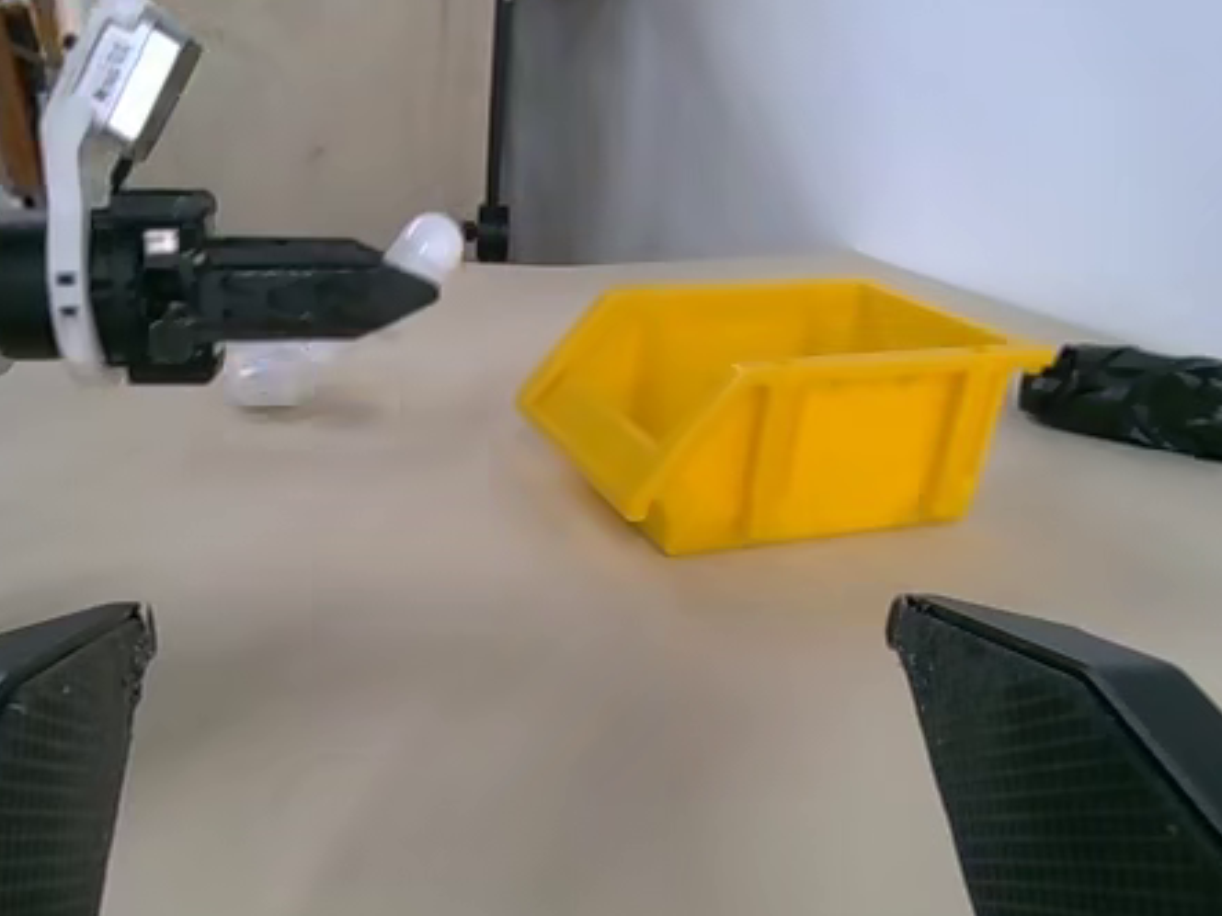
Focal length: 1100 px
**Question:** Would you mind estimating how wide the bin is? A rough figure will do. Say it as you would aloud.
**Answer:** Twenty centimetres

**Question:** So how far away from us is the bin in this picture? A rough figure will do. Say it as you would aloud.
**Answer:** Forty-two centimetres

